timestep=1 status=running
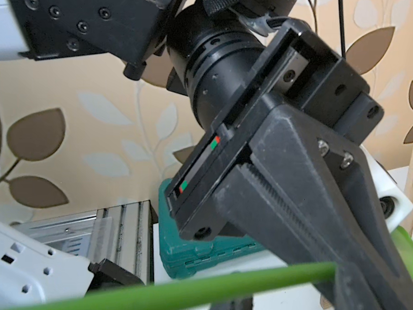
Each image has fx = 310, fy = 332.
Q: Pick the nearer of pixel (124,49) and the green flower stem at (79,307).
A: the green flower stem at (79,307)
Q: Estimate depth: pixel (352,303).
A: 3.0 inches
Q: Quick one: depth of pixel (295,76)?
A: 5.0 inches
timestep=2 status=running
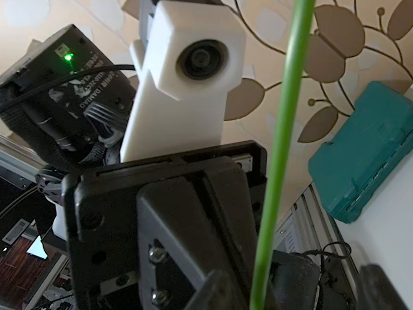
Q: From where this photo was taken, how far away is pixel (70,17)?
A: 24.8 inches
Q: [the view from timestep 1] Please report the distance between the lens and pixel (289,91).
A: 5.2 inches
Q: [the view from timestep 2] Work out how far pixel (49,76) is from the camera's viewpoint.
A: 8.7 inches
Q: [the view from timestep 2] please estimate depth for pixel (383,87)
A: 21.2 inches
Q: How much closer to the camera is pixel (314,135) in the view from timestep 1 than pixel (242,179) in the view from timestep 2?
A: 1.8 inches
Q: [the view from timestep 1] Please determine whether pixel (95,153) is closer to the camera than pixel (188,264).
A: no
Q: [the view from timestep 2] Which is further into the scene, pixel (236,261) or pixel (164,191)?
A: pixel (164,191)
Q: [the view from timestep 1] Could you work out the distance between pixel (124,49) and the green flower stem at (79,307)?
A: 6.1 inches
